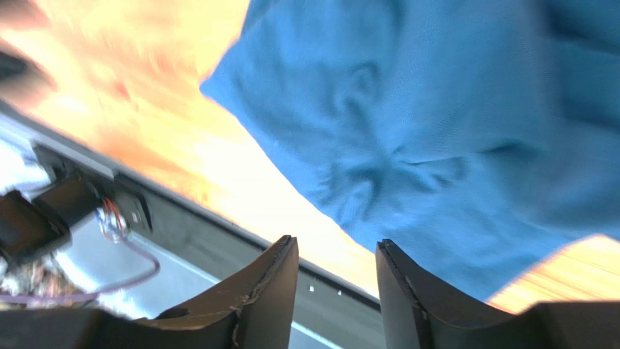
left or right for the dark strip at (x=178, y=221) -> Left
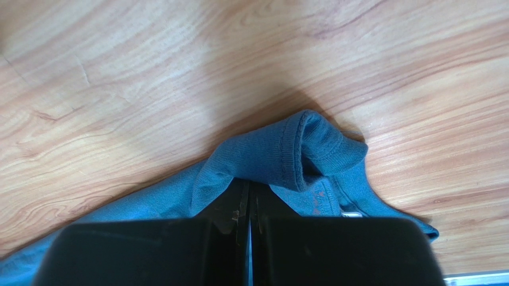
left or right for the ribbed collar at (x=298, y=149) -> Right
